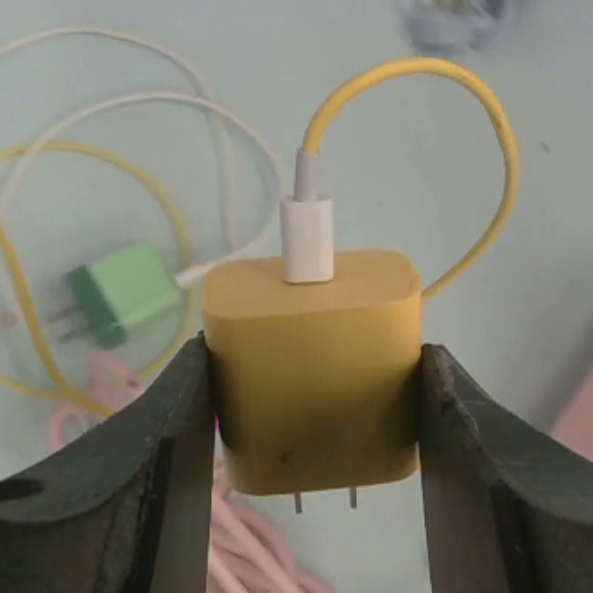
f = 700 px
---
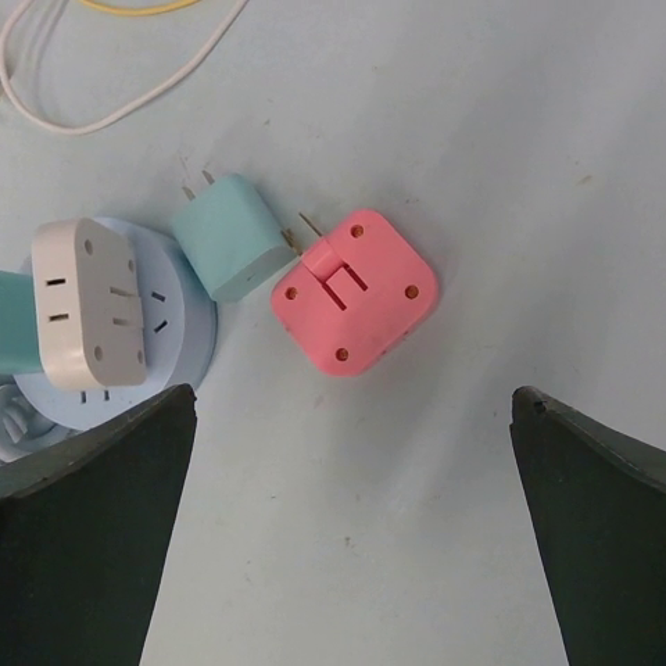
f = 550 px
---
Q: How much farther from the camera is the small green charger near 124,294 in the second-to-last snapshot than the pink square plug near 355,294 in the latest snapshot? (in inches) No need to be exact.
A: 4in
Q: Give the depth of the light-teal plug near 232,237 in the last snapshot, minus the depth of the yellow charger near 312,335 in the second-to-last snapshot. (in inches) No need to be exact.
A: 4in
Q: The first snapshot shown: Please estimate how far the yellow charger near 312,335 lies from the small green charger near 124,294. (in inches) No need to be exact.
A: 9in
